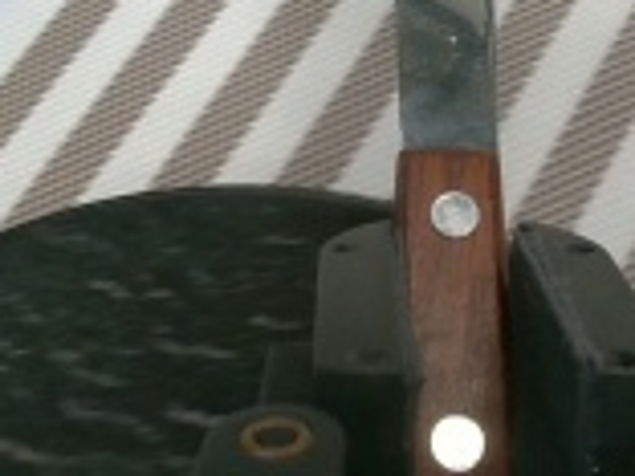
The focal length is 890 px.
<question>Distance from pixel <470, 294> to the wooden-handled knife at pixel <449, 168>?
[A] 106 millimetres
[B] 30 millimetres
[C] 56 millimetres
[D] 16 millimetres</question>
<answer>[D] 16 millimetres</answer>
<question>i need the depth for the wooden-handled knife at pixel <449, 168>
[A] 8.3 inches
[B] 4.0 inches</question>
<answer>[B] 4.0 inches</answer>
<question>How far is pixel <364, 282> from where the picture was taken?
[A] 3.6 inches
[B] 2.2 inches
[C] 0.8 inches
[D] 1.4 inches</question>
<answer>[A] 3.6 inches</answer>
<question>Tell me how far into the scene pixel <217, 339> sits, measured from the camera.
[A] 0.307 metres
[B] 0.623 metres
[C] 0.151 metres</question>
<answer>[C] 0.151 metres</answer>
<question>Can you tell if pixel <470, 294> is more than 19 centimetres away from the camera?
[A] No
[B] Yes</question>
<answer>[A] No</answer>
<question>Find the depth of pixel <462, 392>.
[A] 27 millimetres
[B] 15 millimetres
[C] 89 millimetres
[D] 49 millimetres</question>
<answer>[C] 89 millimetres</answer>
